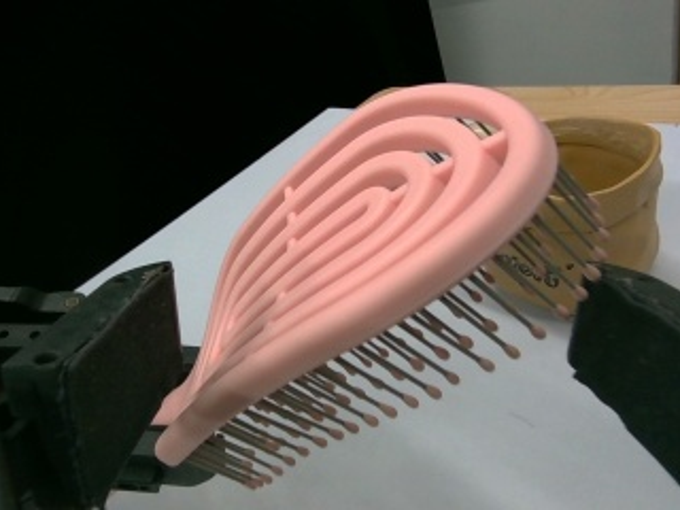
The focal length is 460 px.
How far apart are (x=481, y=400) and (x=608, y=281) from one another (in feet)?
0.507

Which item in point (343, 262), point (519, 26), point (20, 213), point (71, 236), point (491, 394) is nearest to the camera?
point (343, 262)

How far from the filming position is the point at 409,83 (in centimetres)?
157.7

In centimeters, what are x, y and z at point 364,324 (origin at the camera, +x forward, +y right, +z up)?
(7.6, 0.4, -1.1)

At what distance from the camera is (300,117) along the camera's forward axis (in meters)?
1.521

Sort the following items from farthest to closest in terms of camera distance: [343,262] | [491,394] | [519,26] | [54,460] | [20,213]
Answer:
[519,26] → [20,213] → [491,394] → [343,262] → [54,460]

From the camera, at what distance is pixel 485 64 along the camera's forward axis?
5.153 feet

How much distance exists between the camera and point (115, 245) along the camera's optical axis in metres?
1.217

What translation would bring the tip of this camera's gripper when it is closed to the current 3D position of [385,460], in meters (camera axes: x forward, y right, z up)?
(0.102, 0.014, -0.089)

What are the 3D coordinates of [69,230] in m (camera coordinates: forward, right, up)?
(1.111, -0.658, 0.060)

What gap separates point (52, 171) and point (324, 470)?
109.0cm

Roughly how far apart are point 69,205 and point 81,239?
0.308 ft

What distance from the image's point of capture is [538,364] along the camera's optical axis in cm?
22.1

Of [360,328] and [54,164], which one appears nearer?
[360,328]

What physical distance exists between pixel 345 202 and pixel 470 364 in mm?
158

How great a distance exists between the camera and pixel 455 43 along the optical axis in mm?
1591

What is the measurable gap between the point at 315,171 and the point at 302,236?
0.021 m

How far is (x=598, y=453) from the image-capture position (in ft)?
0.598

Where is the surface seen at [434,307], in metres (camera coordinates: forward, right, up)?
(0.276, 0.056, -0.031)

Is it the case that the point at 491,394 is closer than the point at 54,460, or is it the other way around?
the point at 54,460

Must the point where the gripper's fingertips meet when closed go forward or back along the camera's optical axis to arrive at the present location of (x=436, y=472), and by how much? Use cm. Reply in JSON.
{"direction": "forward", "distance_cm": 8.9}

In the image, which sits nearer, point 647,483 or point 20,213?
point 647,483

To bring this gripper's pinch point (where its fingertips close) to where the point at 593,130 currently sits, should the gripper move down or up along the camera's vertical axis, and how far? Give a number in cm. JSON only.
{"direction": "up", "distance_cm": 6.7}

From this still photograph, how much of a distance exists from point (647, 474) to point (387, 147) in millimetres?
161

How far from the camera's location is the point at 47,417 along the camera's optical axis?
6.1cm

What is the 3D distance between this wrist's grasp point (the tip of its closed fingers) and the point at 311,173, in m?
0.034

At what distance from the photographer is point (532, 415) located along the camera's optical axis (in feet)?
0.669
